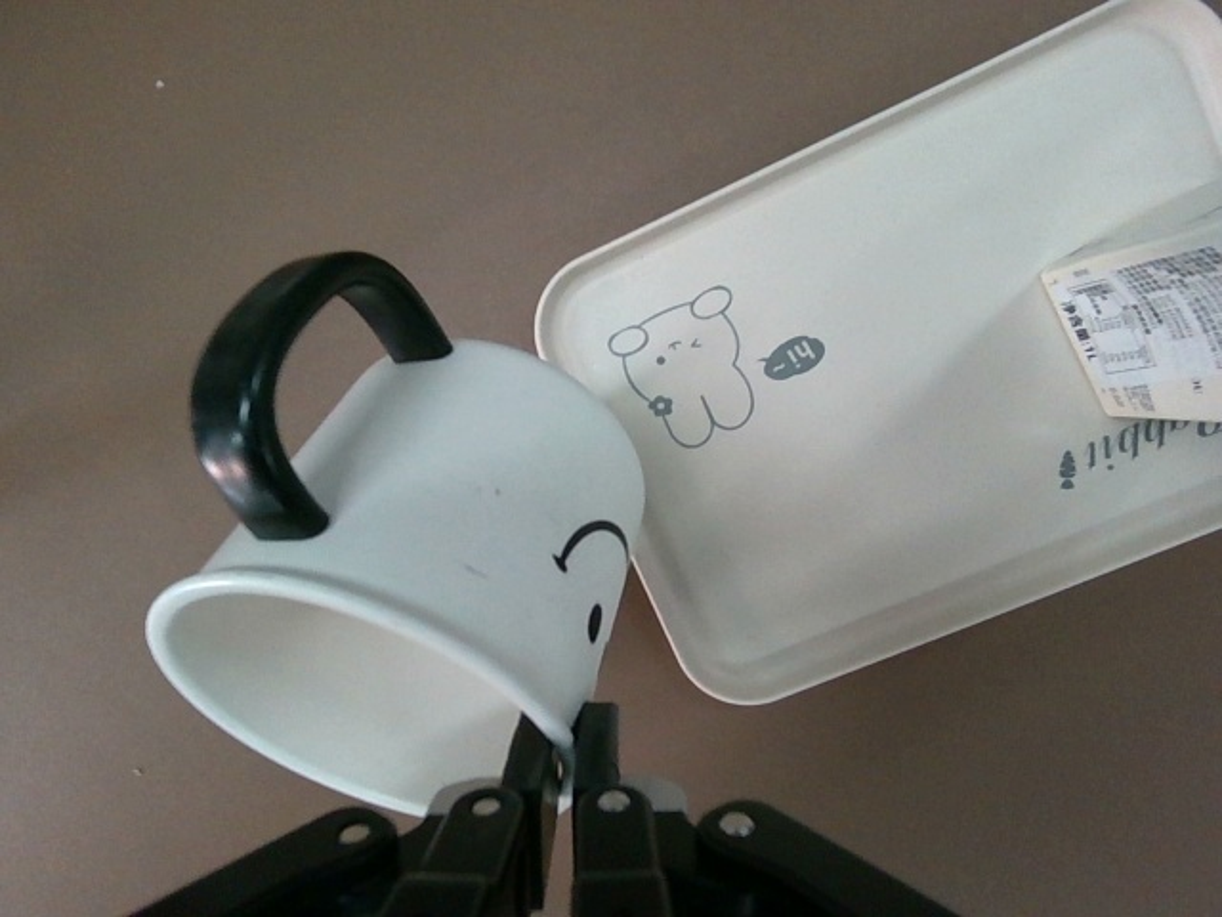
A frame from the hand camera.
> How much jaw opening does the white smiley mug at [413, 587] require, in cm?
8.1
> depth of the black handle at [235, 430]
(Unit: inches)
4.5
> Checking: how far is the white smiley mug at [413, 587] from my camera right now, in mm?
121
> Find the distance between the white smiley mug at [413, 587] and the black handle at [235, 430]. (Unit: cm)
3.7
